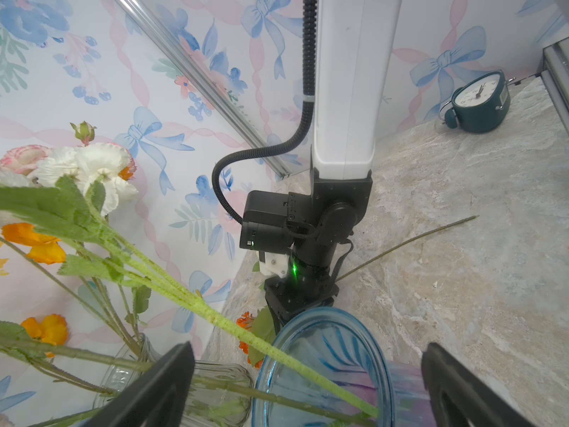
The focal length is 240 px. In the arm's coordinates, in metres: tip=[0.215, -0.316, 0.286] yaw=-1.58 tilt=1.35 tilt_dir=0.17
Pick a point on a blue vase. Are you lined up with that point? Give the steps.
Blue vase: pixel (325, 337)
Where the gripper would land if it went straight down: (377, 388)
Error right in the image ~ -0.039 m
Error up in the image ~ 0.039 m
Image right, in the arm's axes = (cos(yaw), sin(yaw)) = (cos(-1.58), sin(-1.58)) = (-0.009, -1.000)
Image up, in the arm's axes = (-sin(yaw), cos(yaw)) = (1.000, -0.009)
Move = error right * image right + error up * image up = -0.039 * (-0.009, -1.000) + 0.039 * (1.000, -0.009) = (0.039, 0.039) m
New position = tip + move = (0.215, -0.316) + (0.039, 0.039) = (0.254, -0.277) m
Length of the move = sqrt(0.039**2 + 0.039**2) = 0.055 m
Lined up (within 0.02 m)? 0.055 >= 0.02, so no
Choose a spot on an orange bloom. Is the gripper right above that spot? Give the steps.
Orange bloom: pixel (45, 252)
Where the gripper would land if it went straight down: (377, 388)
Error right in the image ~ -0.285 m
Error up in the image ~ 0.129 m
Image right, in the arm's axes = (cos(yaw), sin(yaw)) = (cos(-1.58), sin(-1.58)) = (-0.009, -1.000)
Image up, in the arm's axes = (-sin(yaw), cos(yaw)) = (1.000, -0.009)
Move = error right * image right + error up * image up = -0.285 * (-0.009, -1.000) + 0.129 * (1.000, -0.009) = (0.132, 0.284) m
New position = tip + move = (0.215, -0.316) + (0.132, 0.284) = (0.347, -0.032) m
Length of the move = sqrt(0.132**2 + 0.284**2) = 0.313 m
Lined up (within 0.02 m)? 0.313 >= 0.02, so no
